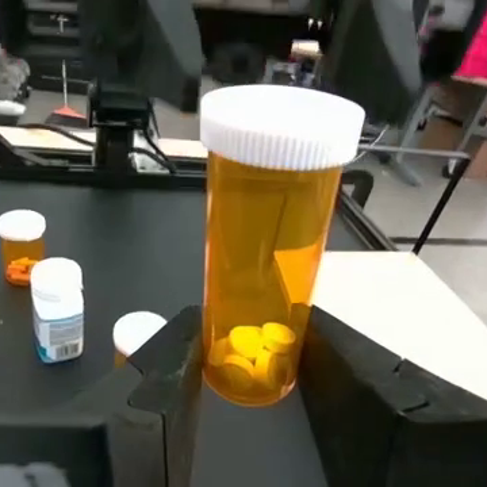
Q: real length of the white bottle seen at [56, 275]?
[A] 0.01 metres
[B] 0.05 metres
[C] 0.09 metres
[D] 0.02 metres
A: C
Q: Give me the width of the white bottle seen at [56, 275], please.
[A] 0.17 metres
[B] 0.04 metres
[C] 0.08 metres
A: B
Q: Please report the distance between the lens and the white bottle seen at [56, 275].
[A] 0.35 metres
[B] 0.75 metres
A: A
